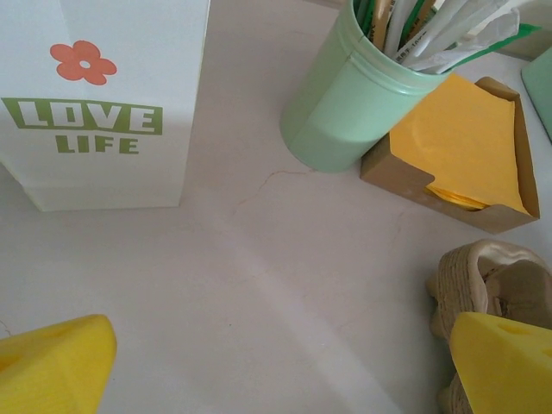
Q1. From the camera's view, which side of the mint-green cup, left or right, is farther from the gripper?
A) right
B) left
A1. A

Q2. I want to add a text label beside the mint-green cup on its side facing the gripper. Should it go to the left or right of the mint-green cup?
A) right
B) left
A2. B

